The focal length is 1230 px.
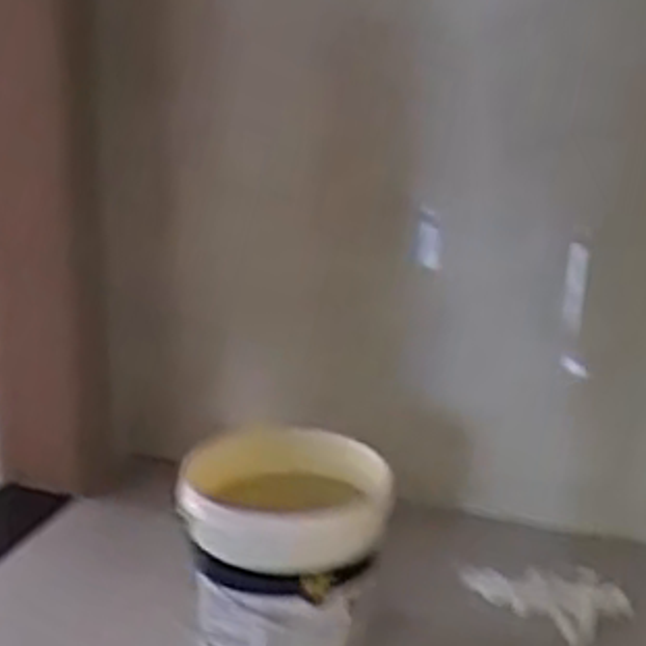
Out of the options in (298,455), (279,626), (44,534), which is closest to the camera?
(279,626)

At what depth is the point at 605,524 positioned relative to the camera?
1.91 metres

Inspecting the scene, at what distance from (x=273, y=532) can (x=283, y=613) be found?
4.68 inches

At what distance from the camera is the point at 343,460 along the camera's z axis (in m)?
1.64

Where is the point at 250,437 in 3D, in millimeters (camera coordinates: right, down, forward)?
(-100, 158, 1714)

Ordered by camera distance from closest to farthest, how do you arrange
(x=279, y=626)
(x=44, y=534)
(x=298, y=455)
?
1. (x=279, y=626)
2. (x=298, y=455)
3. (x=44, y=534)

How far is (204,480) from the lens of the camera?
5.492 feet

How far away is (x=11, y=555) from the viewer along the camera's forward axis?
188.8 cm

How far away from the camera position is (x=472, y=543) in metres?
2.00

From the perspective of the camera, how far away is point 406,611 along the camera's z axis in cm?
167.1

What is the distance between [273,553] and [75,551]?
1.631 ft

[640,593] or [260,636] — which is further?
[640,593]

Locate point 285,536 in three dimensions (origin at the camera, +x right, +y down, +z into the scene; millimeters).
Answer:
(-44, 254, 1472)

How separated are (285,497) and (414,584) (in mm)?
226

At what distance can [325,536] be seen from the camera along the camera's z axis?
1478 mm

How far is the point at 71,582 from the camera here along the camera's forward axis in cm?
180.3

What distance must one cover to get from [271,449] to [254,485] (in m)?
0.05

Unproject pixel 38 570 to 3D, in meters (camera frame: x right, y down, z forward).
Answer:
(-0.416, 0.363, 1.840)

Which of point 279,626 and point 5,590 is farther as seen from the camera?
point 5,590

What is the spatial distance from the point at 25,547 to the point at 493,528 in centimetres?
73.4

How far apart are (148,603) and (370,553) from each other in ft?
1.21

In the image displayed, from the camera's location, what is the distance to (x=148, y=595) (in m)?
1.71
